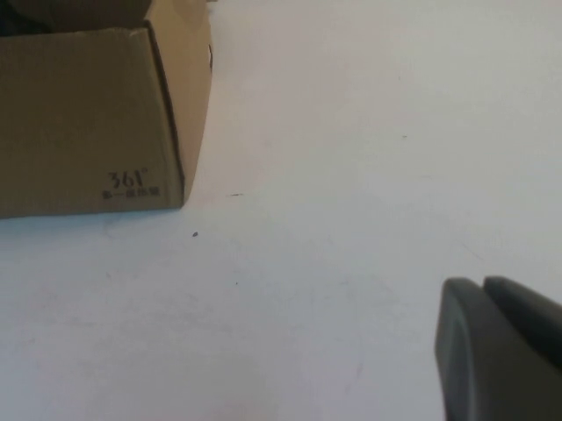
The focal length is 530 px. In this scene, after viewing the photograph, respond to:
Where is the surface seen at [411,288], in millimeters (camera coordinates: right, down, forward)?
(76, 40, 294)

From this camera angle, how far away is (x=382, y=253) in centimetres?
31.7

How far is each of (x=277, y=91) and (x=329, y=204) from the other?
0.570 feet

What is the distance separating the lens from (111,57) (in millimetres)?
278

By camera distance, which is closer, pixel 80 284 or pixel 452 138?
pixel 80 284

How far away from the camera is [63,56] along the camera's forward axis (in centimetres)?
27.9

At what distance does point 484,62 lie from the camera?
50.5cm

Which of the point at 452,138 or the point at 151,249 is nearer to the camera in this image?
the point at 151,249

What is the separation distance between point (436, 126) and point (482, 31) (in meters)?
0.209

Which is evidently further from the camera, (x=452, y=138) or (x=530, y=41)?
(x=530, y=41)

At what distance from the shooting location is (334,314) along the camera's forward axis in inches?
11.16

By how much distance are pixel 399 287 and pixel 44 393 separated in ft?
0.627

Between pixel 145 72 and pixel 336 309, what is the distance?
164 millimetres

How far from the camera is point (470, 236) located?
0.323m

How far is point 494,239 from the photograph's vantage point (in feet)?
1.048

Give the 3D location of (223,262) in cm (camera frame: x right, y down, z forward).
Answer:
(-3.0, 2.8, 32.0)

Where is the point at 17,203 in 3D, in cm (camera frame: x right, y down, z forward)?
(-16.8, -0.9, 35.0)

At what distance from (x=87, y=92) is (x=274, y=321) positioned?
6.38 inches

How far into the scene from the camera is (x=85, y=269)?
325 millimetres

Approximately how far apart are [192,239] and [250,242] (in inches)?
1.50

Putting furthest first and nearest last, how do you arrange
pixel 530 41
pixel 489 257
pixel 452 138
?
pixel 530 41 → pixel 452 138 → pixel 489 257

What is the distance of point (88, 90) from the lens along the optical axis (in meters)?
0.293

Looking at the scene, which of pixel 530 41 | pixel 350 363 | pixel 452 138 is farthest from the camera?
pixel 530 41
